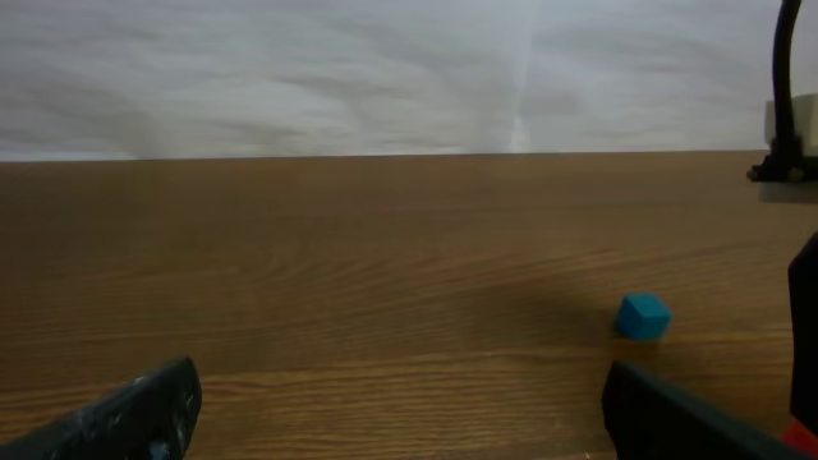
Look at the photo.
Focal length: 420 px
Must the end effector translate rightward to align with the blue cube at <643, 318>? Yes
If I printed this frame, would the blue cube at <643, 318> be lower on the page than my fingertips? No
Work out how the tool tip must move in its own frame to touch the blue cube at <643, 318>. 17.4 centimetres right, 12.6 centimetres down, 19.2 centimetres forward
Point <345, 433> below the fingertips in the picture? Yes
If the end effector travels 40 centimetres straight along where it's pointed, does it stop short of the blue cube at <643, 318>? No
